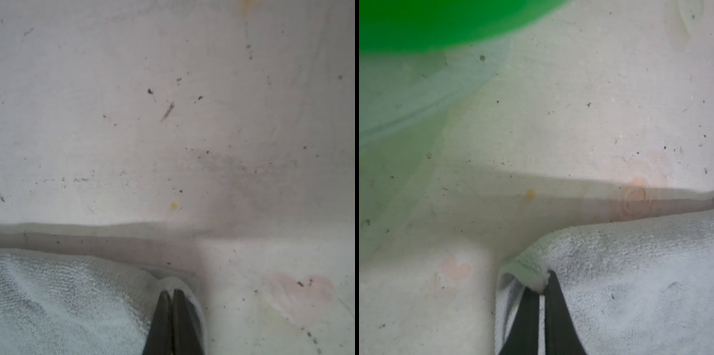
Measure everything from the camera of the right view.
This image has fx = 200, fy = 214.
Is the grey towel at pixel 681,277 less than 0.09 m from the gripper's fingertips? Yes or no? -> No.
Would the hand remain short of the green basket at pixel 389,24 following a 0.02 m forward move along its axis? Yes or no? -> Yes.
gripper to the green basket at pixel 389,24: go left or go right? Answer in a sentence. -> To bring the tool in line with the green basket at pixel 389,24, nudge it left.
